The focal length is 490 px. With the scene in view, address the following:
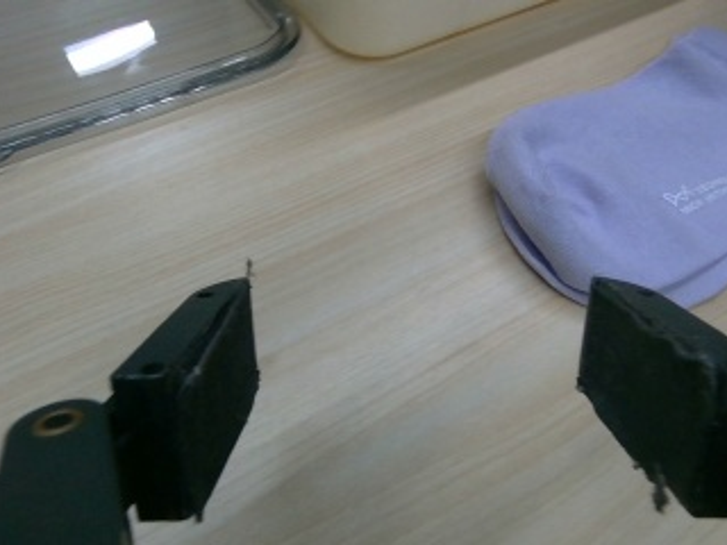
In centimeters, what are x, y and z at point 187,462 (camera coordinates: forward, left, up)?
(6.6, 2.3, -2.5)

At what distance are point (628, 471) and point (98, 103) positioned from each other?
8.63 inches

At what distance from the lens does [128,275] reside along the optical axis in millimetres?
153

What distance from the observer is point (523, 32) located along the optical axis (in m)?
0.227

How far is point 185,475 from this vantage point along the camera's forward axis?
0.219ft

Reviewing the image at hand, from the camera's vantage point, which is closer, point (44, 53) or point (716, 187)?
point (716, 187)

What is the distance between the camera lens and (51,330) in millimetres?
143

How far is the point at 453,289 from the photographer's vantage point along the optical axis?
15.3 centimetres

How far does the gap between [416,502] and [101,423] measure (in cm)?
8.3

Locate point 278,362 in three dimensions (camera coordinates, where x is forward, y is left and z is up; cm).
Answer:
(13.9, 2.4, -2.5)

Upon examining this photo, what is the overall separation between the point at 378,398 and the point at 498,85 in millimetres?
146

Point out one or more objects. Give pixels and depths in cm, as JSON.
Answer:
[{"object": "sock", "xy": [675, 185], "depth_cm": 17.9}]

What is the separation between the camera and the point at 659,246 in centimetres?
16.3

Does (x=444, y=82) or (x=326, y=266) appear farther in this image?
(x=444, y=82)

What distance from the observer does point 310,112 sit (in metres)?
0.195

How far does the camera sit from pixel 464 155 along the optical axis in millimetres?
184

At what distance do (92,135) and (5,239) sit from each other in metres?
0.050

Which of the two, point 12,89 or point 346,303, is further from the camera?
point 12,89
